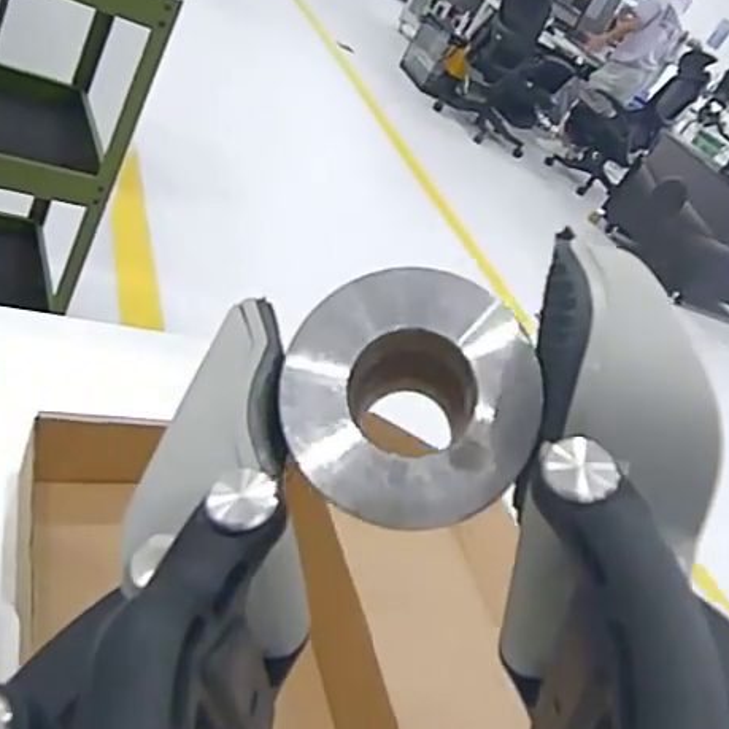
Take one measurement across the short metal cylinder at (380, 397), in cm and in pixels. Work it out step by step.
Real size: about 3.8 cm
Edges: (280, 397), (542, 397)
Size in the image = 542 - 280 = 262 px
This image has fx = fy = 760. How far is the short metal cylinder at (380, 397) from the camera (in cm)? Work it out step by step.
Distance = focal length * real size / size in the image = 760 * 3.8 / 262 = 11.0 cm
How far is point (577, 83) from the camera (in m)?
4.291
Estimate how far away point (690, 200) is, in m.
3.479
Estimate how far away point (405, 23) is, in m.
4.960
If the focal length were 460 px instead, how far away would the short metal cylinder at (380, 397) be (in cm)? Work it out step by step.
Distance = focal length * real size / size in the image = 460 * 3.8 / 262 = 6.7 cm
